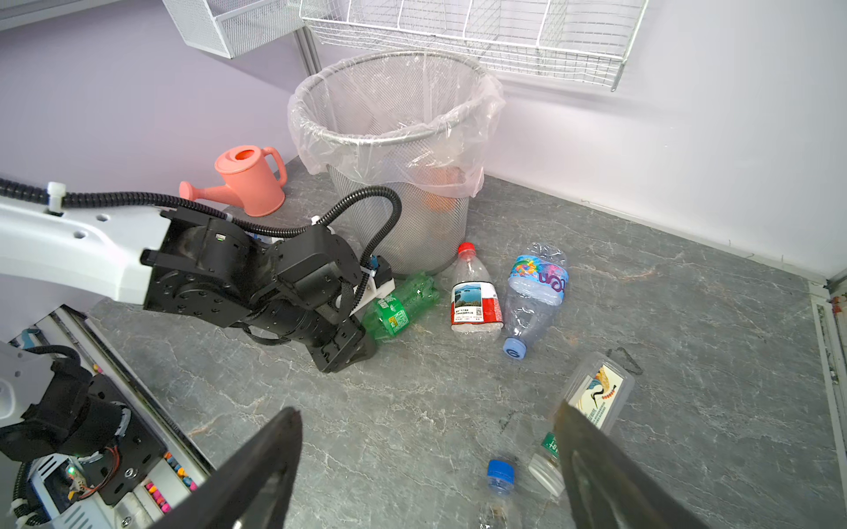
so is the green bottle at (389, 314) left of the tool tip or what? Yes
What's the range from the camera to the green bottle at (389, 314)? Around 17.2 inches
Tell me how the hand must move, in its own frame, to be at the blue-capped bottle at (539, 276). 7.2 inches right / 6.1 inches down / 14.1 inches forward
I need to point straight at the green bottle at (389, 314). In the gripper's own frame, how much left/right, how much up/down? 2.2 inches left / 7.0 inches down
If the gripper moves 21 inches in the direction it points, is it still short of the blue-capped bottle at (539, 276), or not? No
